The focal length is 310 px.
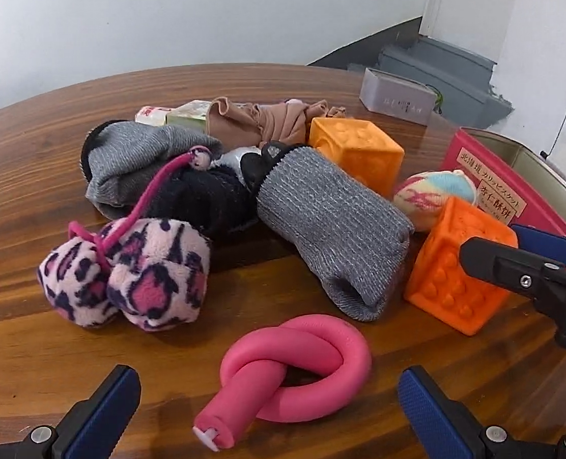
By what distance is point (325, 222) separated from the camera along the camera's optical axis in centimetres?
15.1

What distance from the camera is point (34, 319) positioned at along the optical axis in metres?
0.129

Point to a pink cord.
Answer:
[149,197]

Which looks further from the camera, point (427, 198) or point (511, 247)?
point (427, 198)

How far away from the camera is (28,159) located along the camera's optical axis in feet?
0.870

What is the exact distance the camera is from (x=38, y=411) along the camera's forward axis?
0.093 m

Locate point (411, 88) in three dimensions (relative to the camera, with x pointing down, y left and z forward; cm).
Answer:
(-22.3, -19.6, 41.9)

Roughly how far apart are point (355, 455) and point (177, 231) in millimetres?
123

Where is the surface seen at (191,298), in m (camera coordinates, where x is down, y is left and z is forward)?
(0.029, 0.039, 0.128)

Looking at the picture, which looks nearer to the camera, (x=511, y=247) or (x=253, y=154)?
(x=511, y=247)

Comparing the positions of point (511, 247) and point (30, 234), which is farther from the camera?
point (30, 234)

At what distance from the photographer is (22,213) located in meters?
0.195

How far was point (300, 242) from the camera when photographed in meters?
0.164

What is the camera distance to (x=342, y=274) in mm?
148

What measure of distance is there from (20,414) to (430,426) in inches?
6.88

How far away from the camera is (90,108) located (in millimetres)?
383

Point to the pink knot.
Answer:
(294, 385)

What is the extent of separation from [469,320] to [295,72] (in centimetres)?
59.7

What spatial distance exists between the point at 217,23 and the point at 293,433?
1.875 m
